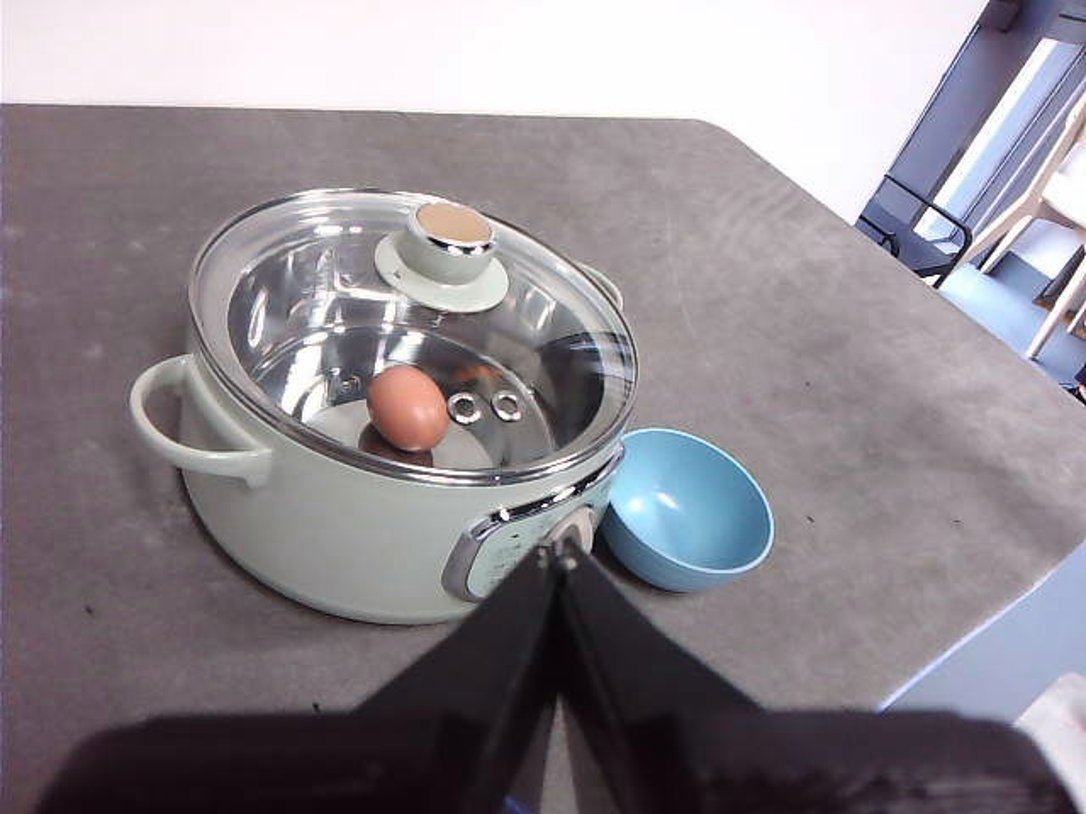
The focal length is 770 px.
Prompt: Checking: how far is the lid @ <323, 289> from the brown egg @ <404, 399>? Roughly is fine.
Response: Approximately 0.09 metres.

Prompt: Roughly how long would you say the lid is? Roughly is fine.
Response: Approximately 0.23 metres.

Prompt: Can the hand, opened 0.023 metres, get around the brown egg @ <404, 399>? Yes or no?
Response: No.

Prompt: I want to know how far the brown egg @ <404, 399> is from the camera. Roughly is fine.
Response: Approximately 0.44 metres.

